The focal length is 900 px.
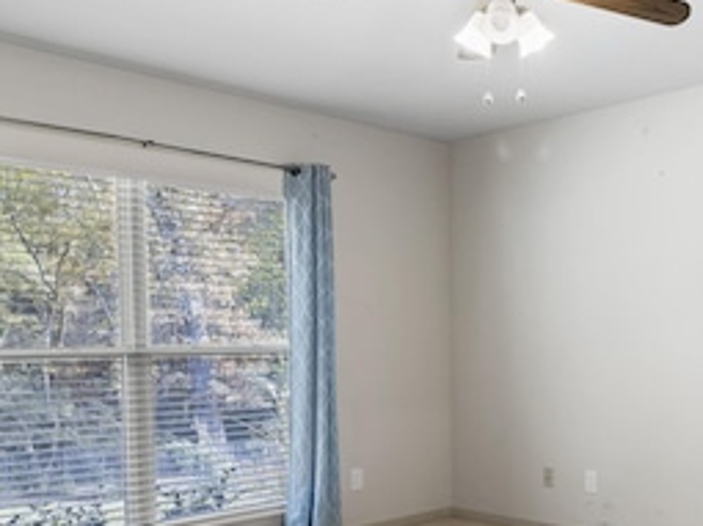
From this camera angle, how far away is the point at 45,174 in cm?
438

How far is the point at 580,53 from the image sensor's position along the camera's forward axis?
4030 millimetres

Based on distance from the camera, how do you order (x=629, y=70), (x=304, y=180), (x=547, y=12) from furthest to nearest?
(x=304, y=180)
(x=629, y=70)
(x=547, y=12)

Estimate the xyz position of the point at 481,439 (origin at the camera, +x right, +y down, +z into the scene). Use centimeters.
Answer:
(80, 109, 549)

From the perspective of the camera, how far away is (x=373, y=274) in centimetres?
543

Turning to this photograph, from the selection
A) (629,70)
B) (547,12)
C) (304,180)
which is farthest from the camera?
(304,180)

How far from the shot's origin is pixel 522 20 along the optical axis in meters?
2.90

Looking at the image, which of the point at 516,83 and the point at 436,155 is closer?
the point at 516,83

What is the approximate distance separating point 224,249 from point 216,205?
22 centimetres

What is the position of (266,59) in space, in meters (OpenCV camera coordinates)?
(-0.35, -0.89, 4.34)

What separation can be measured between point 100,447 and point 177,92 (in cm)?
174

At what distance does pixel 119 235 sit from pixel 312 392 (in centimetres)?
119

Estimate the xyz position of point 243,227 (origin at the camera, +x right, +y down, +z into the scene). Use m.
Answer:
(-0.52, -0.17, 4.96)

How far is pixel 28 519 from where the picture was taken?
415 cm

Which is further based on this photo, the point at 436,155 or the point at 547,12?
the point at 436,155

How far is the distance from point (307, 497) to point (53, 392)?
132 centimetres

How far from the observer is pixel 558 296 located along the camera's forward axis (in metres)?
5.10

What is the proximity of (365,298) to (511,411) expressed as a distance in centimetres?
109

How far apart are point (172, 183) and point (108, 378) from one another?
38.7 inches

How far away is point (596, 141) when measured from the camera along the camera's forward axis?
16.2ft

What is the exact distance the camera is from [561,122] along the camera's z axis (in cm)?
517

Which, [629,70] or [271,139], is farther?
[271,139]

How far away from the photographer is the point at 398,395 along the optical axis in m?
5.46
